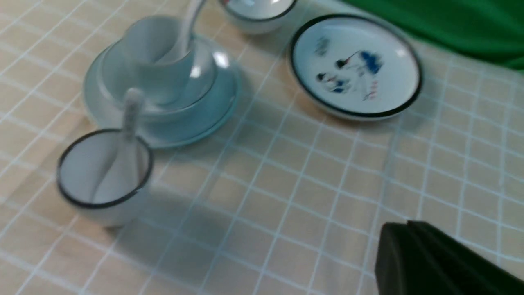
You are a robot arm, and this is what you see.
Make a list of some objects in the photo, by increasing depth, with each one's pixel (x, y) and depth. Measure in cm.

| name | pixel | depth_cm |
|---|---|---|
| white cup | [82, 166] | 33.5 |
| white spoon | [123, 175] | 35.4 |
| white cup | [147, 40] | 39.9 |
| white spoon | [180, 49] | 40.3 |
| white plate | [217, 105] | 44.5 |
| white plate | [353, 67] | 53.3 |
| green cloth | [492, 31] | 55.2 |

